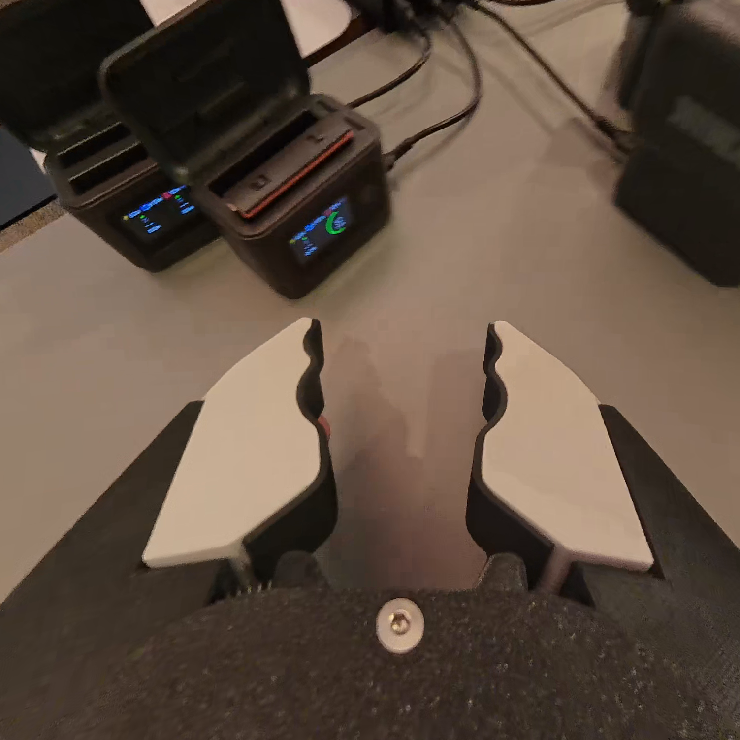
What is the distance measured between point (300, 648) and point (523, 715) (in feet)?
0.08

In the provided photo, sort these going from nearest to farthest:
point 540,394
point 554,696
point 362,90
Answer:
point 554,696 < point 540,394 < point 362,90

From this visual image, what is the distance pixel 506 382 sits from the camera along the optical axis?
0.09 metres

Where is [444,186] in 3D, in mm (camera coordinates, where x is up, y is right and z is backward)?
(99, 41, -206)

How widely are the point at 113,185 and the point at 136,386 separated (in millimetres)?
88

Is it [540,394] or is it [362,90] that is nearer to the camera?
[540,394]

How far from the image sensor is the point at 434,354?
175 millimetres

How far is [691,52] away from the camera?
105mm

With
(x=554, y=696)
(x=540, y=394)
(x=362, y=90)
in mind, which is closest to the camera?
(x=554, y=696)

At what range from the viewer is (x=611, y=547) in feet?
0.20

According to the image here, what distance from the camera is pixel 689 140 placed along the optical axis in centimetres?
12.1

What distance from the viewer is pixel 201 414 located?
3.55 inches

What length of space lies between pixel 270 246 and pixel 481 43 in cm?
21.2

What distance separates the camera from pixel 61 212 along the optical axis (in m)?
0.25

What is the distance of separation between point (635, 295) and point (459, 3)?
0.765 feet

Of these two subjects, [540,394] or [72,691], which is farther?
[540,394]

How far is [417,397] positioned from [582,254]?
105mm

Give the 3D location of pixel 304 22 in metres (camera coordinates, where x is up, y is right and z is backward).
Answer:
(0.244, -0.044, -0.271)

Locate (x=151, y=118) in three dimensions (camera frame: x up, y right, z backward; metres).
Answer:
(0.096, -0.082, -0.155)

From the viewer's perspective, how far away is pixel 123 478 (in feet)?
0.25

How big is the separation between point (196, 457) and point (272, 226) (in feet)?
0.34

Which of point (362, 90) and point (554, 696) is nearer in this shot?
point (554, 696)

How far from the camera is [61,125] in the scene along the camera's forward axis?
0.19 metres
